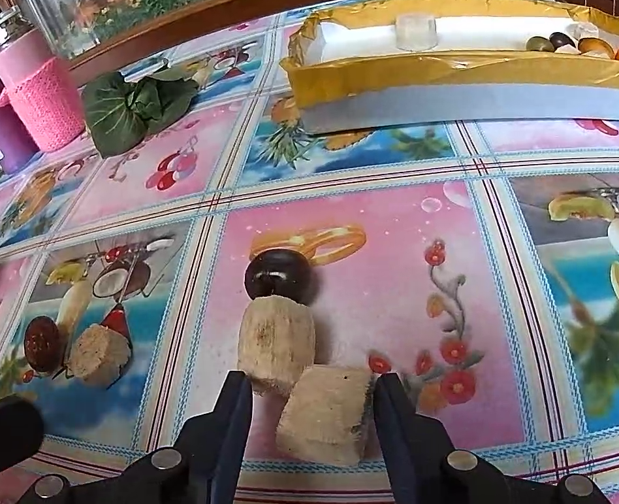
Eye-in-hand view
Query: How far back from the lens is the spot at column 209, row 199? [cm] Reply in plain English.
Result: It's roughly 23 cm from the lens.
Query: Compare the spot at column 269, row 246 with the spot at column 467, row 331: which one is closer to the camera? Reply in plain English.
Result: The spot at column 467, row 331 is nearer.
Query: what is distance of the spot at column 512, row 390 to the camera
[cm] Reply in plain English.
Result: Depth: 12 cm.
